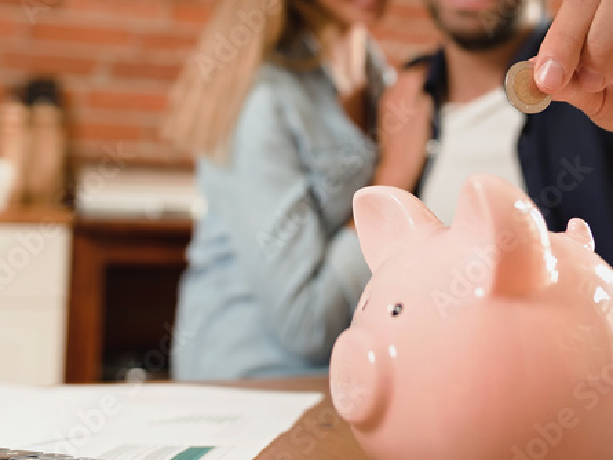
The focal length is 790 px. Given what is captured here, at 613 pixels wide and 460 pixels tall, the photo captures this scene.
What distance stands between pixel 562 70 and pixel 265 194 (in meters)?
0.77

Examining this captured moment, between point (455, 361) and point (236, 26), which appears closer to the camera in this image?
point (455, 361)

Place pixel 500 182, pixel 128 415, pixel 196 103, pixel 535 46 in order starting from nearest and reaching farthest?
pixel 500 182, pixel 128 415, pixel 535 46, pixel 196 103

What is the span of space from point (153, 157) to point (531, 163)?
4.74 feet

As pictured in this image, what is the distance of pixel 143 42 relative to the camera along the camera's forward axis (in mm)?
2374

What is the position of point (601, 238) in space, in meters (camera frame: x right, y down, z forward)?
(0.39, 0.01, 1.15)

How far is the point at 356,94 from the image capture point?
4.66 feet

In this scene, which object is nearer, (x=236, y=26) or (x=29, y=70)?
(x=236, y=26)

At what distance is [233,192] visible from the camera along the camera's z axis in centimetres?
122

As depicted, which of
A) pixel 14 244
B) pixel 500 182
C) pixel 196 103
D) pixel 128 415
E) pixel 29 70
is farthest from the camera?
pixel 29 70

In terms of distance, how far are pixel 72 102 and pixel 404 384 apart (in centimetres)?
209

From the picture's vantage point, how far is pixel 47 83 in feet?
6.92

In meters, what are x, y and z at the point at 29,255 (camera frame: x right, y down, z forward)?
(-0.60, 0.06, 1.66)

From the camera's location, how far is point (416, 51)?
2.79 m

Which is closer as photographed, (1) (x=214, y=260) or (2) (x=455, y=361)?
(2) (x=455, y=361)

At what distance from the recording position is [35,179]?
2.04 metres

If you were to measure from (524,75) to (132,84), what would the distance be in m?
2.05

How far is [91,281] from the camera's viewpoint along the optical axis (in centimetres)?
172

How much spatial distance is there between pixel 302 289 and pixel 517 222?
778 millimetres

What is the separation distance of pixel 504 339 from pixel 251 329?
35.0 inches

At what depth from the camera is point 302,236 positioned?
3.78ft

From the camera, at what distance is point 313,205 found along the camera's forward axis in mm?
1199

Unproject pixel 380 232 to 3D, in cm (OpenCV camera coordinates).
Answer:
(4, 0, 43)
